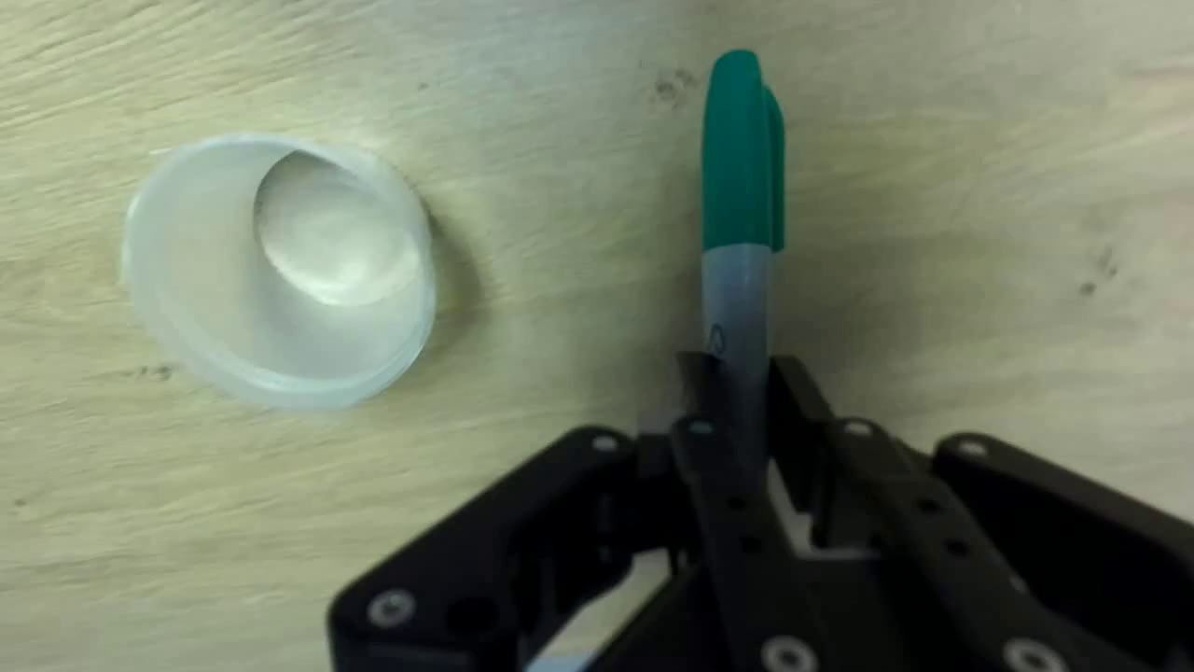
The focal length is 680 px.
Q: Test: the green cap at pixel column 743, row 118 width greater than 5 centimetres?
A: No.
